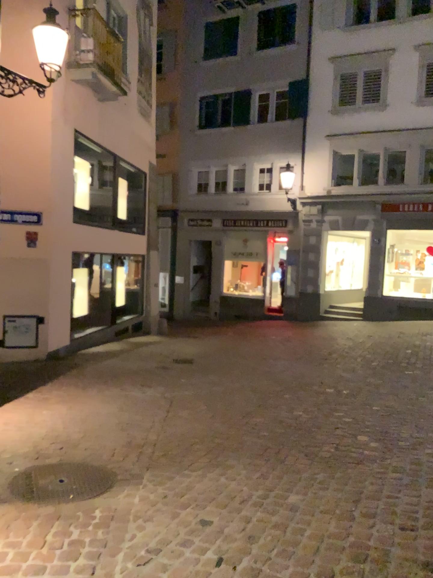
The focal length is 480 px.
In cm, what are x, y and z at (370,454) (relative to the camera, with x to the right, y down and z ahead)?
(111, 123, 346)

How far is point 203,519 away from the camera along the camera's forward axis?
2641 millimetres

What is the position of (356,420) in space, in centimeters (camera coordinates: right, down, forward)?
(125, 122, 429)

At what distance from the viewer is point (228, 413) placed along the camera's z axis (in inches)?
189

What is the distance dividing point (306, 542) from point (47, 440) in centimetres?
243

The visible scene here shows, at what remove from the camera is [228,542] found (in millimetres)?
2414

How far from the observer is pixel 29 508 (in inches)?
110

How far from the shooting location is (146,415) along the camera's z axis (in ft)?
15.6

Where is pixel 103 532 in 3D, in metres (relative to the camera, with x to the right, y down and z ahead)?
(-0.59, 1.32, 2.54)

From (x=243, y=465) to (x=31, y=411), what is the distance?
2425 millimetres

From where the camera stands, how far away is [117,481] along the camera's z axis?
320 cm

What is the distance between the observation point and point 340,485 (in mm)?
2959

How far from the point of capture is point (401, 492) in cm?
282

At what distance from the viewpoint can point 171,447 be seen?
3852mm
